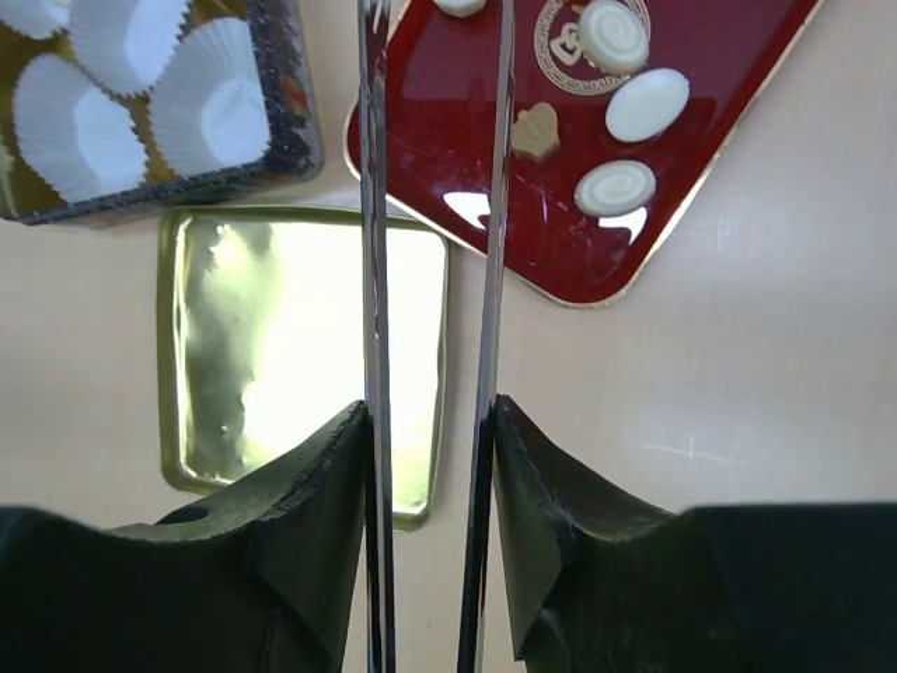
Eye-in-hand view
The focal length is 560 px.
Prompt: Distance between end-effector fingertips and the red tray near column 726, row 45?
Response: approximately 235 mm

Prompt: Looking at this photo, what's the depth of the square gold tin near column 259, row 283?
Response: approximately 323 mm

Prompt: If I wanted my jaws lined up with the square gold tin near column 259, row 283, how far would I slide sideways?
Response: 106 mm to the left

